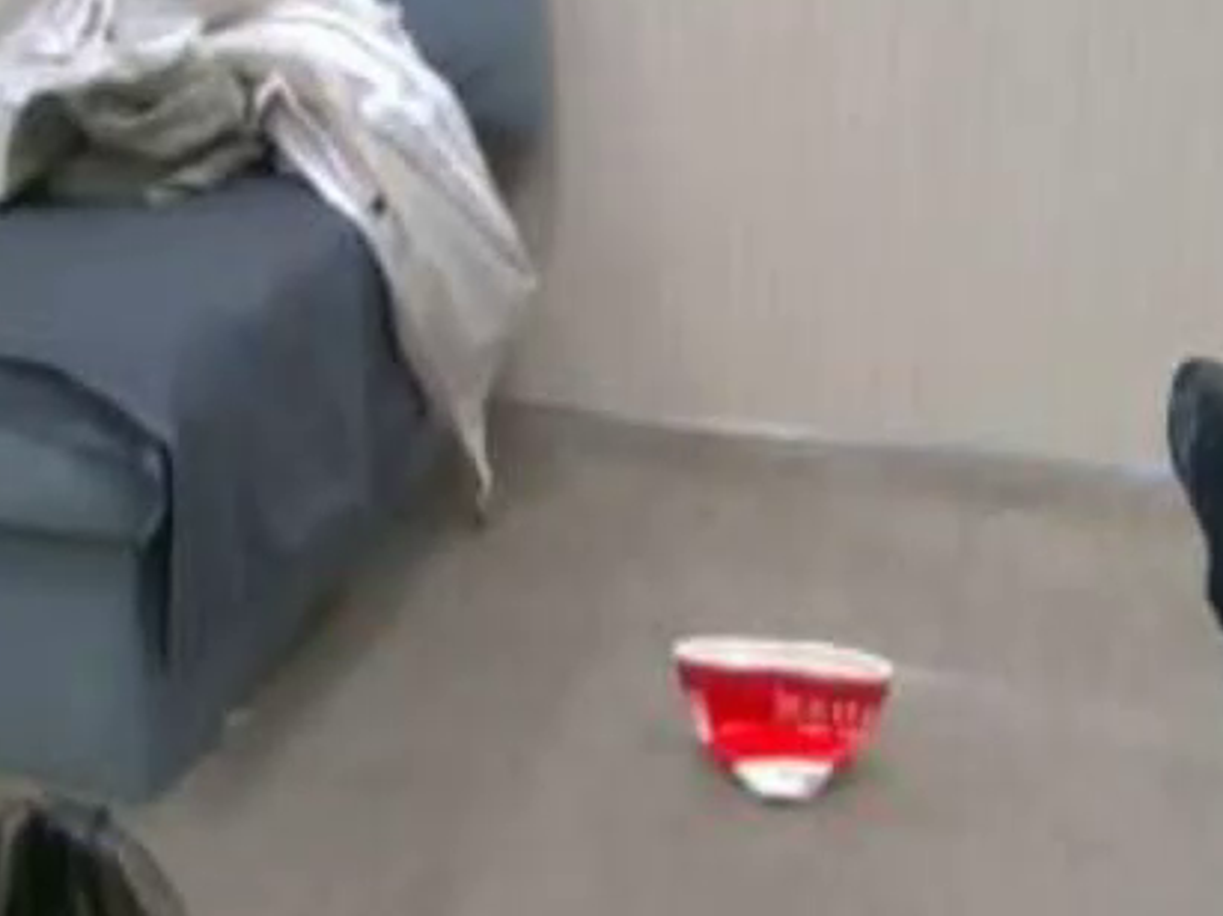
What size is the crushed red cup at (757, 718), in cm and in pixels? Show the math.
Physical size ≈ 12.7 cm
Edge pixels: (693, 715), (869, 725)
Size in pixels = √((869 − 693)² + (725 − 715)²) = 176 px
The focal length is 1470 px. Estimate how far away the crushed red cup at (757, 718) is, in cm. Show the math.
Depth = focal length × physical size / size in pixels = 1470 × 12.7 / 176 = 106.1 cm
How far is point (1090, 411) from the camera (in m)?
1.545
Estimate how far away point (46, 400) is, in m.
1.023
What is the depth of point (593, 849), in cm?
105.2
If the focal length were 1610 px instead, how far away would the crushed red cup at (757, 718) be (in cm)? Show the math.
Depth = focal length × physical size / size in pixels = 1610 × 12.7 / 176 = 116.2 cm
